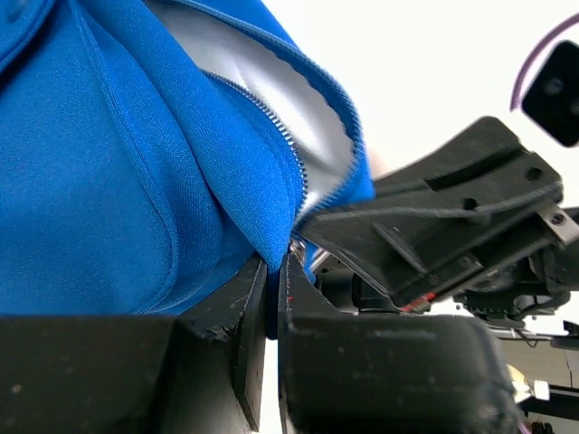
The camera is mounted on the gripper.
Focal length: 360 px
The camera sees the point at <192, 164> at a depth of 0.123 m.
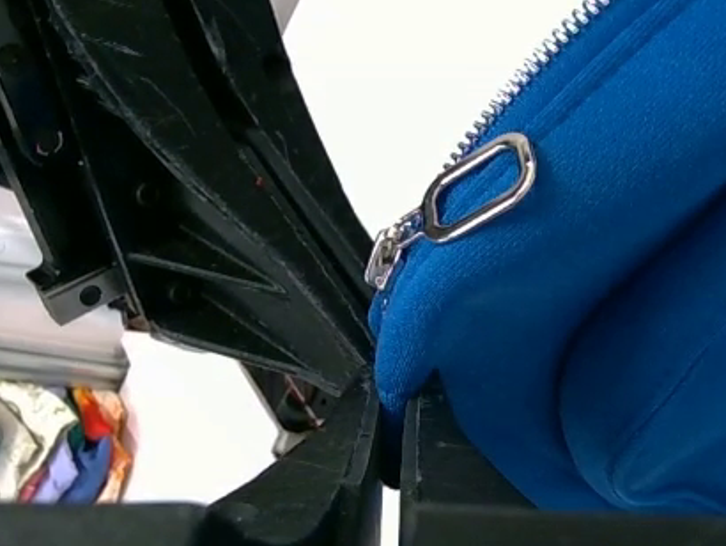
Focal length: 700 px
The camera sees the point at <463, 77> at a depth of 0.499 m.
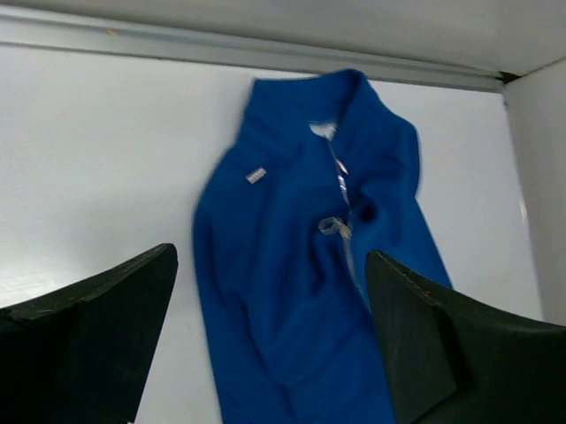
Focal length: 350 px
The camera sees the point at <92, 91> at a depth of 0.372 m.
